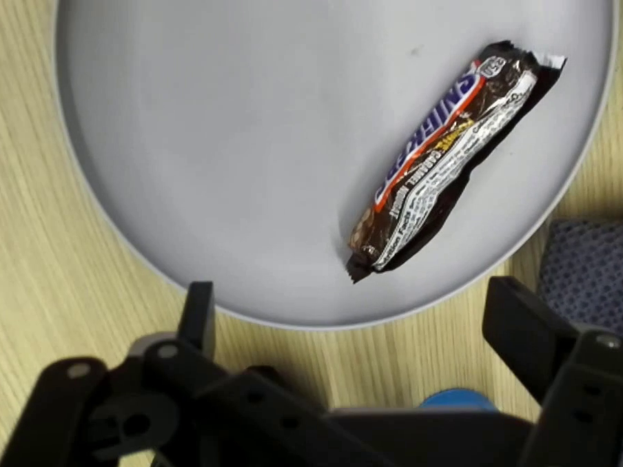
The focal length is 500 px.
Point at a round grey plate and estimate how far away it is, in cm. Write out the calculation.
Pixel: (222, 137)
Edges: (79, 164), (579, 164)
Apparent span = 579 − 79 = 500 px
Actual span ≈ 25.3 cm
Depth = focal length × actual span / apparent span = 500 × 25.3 / 500 = 25.3 cm
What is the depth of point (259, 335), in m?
0.30
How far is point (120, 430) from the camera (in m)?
0.10
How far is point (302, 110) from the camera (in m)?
0.26
